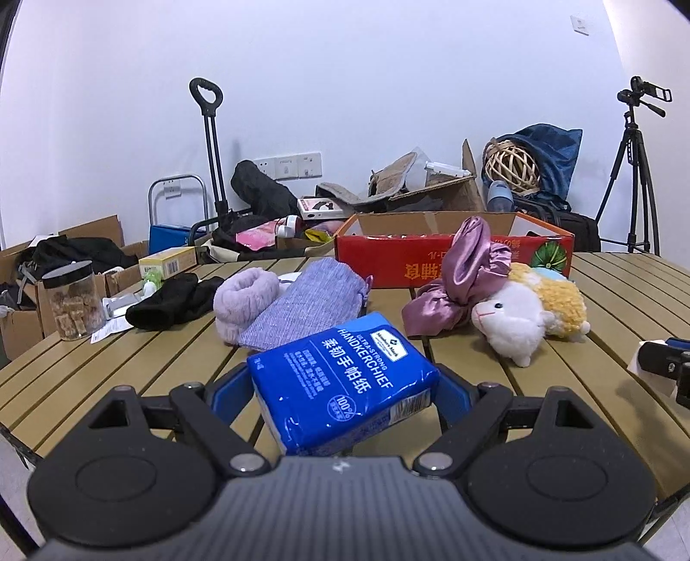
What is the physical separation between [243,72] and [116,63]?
0.744 m

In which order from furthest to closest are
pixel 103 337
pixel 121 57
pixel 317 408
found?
pixel 121 57 → pixel 103 337 → pixel 317 408

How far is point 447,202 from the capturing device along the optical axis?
0.731m

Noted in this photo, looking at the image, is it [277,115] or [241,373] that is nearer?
[241,373]

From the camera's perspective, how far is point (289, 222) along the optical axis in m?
0.741

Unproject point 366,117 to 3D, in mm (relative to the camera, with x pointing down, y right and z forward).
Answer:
(-610, 86, 1032)

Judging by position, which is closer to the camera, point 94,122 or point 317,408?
point 317,408

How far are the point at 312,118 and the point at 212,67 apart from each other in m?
0.493

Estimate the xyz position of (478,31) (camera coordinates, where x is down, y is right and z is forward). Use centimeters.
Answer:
(-98.2, 51.8, 85.0)

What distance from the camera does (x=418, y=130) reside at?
3.369 ft

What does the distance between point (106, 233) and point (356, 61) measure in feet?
4.305

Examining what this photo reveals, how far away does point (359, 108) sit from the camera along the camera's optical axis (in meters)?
1.023

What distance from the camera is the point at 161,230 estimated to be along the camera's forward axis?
1.105m

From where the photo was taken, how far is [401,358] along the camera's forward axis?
13.6 centimetres

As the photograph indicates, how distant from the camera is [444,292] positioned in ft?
0.913

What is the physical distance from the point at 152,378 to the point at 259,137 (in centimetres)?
107.1

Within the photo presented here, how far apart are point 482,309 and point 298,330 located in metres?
0.152

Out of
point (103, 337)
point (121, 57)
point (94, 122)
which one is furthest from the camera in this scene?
point (94, 122)

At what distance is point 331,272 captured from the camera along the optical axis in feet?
1.124

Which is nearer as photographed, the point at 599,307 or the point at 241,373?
the point at 241,373

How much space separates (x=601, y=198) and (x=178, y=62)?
1.883 m

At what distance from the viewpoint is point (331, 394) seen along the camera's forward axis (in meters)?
0.121

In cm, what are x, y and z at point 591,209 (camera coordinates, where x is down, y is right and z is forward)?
(-33.3, 104.1, 102.4)
